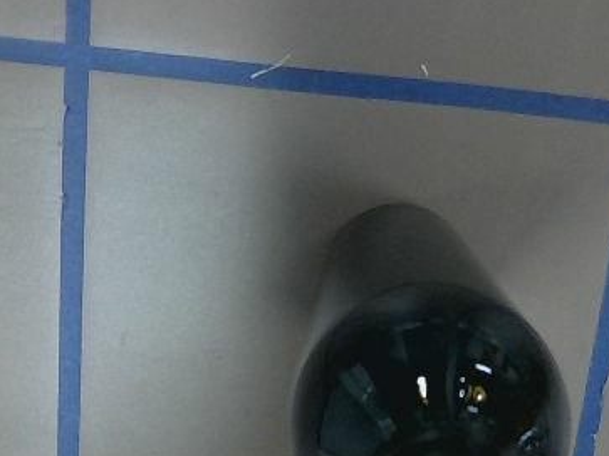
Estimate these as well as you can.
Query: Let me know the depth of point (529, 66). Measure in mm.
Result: 322 mm.
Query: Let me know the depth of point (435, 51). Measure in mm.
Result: 324 mm.
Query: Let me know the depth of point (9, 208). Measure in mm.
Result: 349 mm.
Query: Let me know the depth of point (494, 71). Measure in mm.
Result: 323 mm.
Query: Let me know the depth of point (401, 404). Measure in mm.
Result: 169 mm.
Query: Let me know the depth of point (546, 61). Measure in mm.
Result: 321 mm.
